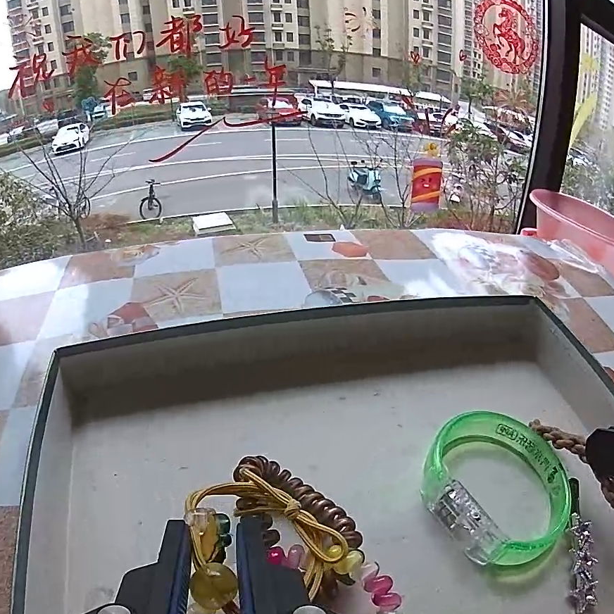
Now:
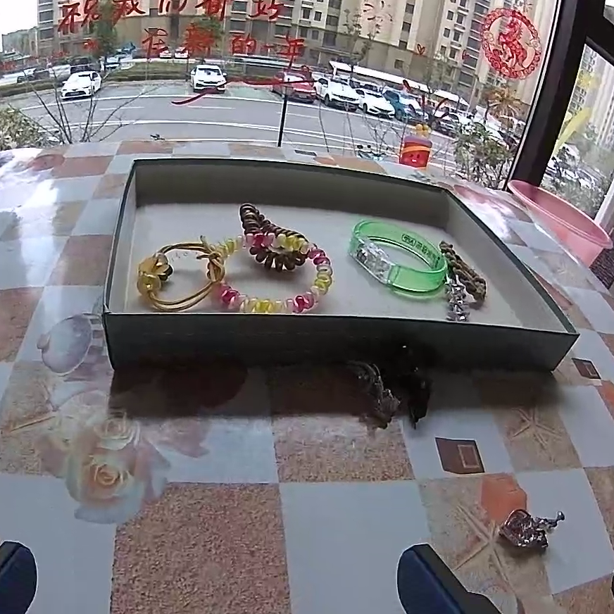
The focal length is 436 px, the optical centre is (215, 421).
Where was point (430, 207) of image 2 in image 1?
[510, 327]
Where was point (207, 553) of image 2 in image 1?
out of view
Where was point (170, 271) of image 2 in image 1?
out of view
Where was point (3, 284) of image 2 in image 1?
out of view
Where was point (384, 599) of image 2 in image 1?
out of view
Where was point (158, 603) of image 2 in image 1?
out of view
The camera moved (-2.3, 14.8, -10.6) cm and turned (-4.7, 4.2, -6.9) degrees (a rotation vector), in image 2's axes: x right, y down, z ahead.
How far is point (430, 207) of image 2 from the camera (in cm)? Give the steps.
Same point in image 1: (510, 327)
Lens distortion: too large to triangulate
Depth ≈ 33.5 cm
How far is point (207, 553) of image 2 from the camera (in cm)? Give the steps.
Same point in image 1: out of view, so can't triangulate
Depth ≈ 15.4 cm
